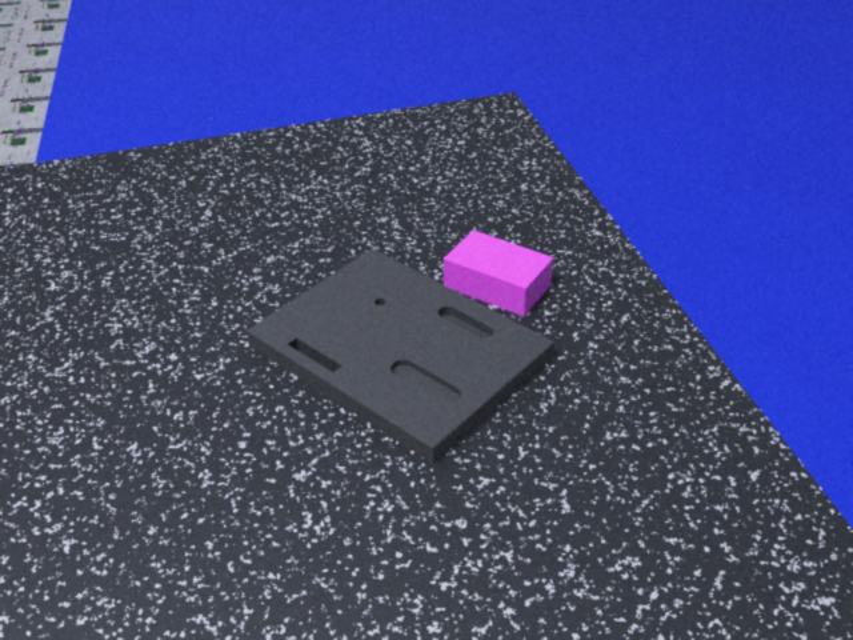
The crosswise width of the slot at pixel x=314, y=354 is 0.006 meters.
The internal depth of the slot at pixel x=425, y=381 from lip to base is 0.004 meters.
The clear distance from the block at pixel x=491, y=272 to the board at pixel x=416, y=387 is 0.009 meters.
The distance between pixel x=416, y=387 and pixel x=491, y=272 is 0.082 meters.
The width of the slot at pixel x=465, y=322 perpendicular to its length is 0.009 meters.
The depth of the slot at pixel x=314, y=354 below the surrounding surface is 0.008 meters.
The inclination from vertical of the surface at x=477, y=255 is 90 degrees.
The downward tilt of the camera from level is 40 degrees.
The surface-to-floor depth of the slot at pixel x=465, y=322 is 0.005 meters.
